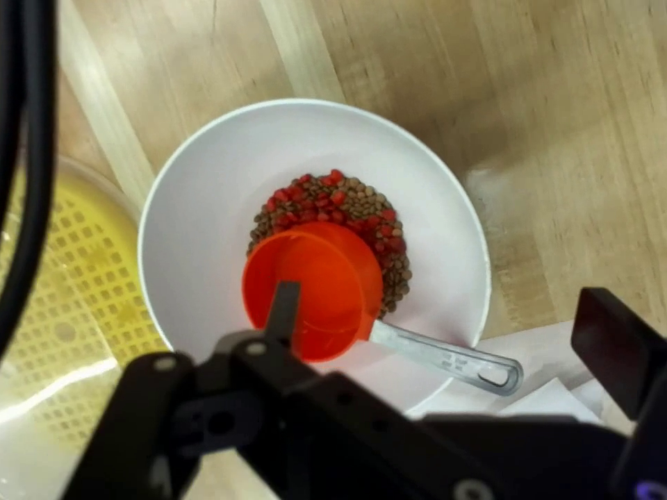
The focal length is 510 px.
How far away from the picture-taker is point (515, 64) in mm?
267

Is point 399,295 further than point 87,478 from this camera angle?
Yes

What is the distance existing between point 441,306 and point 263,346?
0.168 meters

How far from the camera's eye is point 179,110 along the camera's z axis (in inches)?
12.21

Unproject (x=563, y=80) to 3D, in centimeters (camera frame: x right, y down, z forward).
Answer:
(12.1, -8.9, 26.5)

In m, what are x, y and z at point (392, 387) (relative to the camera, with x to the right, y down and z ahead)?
(0.032, 0.075, 0.277)

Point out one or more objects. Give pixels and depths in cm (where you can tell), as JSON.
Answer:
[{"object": "clear grey handle", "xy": [439, 353]}, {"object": "white bowl", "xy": [203, 181], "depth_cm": 26.3}, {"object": "scoop", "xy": [338, 277], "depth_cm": 28.8}]

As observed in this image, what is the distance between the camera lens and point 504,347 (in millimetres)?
321

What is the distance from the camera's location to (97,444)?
3.39 inches

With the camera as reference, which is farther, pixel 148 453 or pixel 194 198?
pixel 194 198

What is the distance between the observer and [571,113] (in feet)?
0.883

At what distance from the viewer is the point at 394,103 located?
0.285 meters

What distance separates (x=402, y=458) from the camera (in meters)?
0.075

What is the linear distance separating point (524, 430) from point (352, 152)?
0.639 ft

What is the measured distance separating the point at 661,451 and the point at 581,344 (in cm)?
8.4

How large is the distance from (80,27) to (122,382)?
27.8cm

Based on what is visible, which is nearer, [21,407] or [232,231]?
[232,231]

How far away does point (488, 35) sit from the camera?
264mm
